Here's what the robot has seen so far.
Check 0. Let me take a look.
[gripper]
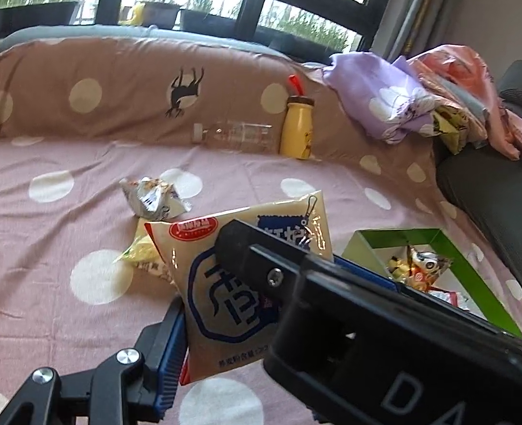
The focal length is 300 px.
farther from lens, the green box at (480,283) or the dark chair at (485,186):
The dark chair.
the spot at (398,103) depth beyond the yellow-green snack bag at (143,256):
38.1 cm.
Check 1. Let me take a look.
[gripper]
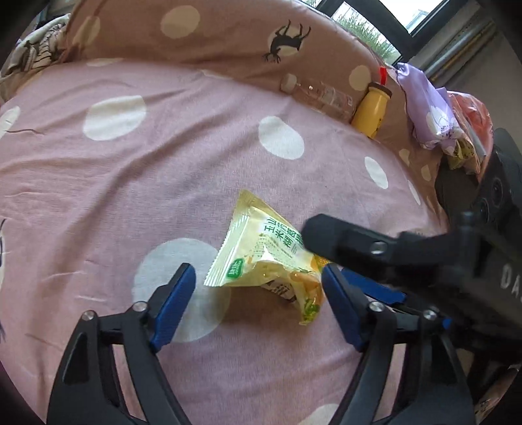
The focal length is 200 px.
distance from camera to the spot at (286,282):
12.1 cm.
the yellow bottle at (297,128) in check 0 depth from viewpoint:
62.7 cm.
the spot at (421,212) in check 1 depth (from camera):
37.4 cm.
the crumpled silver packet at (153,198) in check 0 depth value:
32.7 cm.
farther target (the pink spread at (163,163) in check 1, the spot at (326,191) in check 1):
The spot at (326,191) in check 1.
